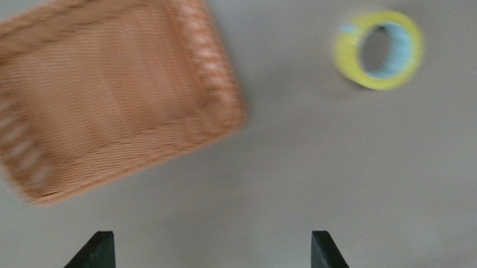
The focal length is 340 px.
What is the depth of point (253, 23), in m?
0.48
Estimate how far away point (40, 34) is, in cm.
43.6
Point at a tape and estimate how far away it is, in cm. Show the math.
Location: (403, 60)
Edges: (335, 50), (423, 50)
Apparent size = 423 - 335 = 88 px
Actual size ≈ 12.5 cm
Distance = focal length × actual size / apparent size = 340 × 12.5 / 88 = 48.3 cm
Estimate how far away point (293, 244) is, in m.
0.58
